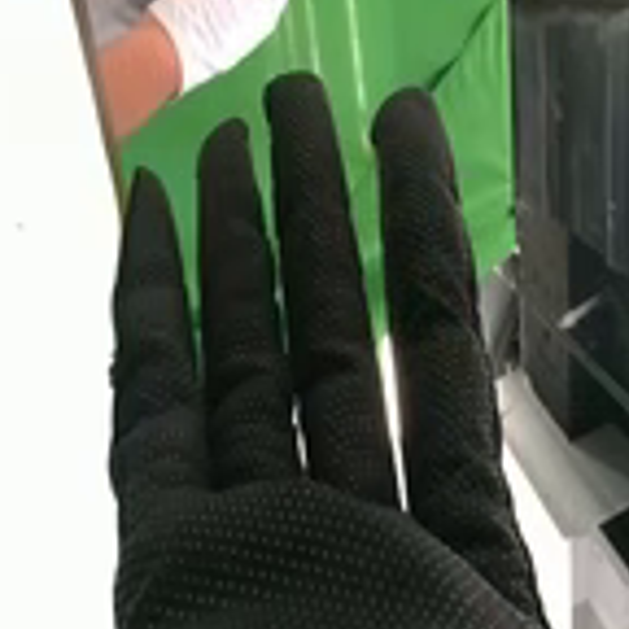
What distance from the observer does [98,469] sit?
0.31m

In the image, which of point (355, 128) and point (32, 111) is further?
point (355, 128)

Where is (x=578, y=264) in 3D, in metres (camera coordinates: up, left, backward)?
(0.114, -1.044, -1.993)

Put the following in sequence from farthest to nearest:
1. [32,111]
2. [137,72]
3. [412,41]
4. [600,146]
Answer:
[600,146], [412,41], [137,72], [32,111]

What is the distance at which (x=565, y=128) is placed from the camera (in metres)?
1.83

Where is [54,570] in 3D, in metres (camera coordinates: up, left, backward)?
(-0.071, 0.130, -0.242)

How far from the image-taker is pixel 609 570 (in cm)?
209.5

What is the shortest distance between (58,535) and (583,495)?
2377 mm

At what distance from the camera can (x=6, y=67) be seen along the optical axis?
0.27 m

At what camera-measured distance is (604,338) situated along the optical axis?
205.1 centimetres

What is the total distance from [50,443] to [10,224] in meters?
0.07

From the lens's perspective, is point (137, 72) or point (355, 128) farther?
point (355, 128)

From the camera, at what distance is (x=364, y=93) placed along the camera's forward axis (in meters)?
1.19

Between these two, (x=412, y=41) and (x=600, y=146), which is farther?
(x=600, y=146)

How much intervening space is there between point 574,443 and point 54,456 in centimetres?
245.6

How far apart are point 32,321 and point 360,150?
3.305ft

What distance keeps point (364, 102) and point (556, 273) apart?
1199 mm

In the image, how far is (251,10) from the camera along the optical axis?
746 millimetres

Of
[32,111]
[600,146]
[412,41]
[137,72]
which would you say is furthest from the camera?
[600,146]

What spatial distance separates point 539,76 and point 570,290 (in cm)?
49.8

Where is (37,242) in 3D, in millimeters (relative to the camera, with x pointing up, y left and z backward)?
(23, 159, -275)

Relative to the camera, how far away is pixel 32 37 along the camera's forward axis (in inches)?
12.26

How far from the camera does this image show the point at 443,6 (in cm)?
117.9
